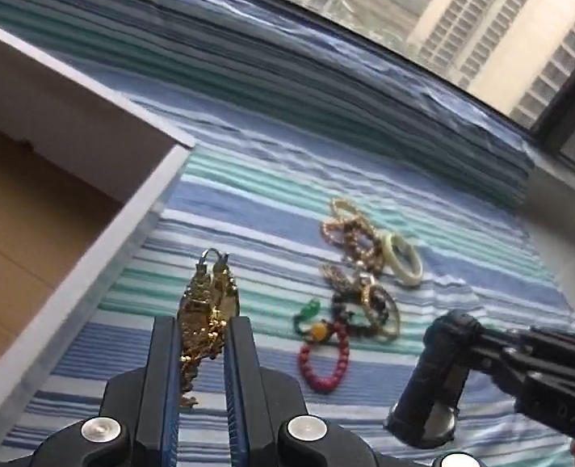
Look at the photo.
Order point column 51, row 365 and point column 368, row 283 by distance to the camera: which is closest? point column 51, row 365
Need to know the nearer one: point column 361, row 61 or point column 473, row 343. point column 473, row 343
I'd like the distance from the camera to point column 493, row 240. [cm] 89.2
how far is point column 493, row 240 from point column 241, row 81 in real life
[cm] 54.7
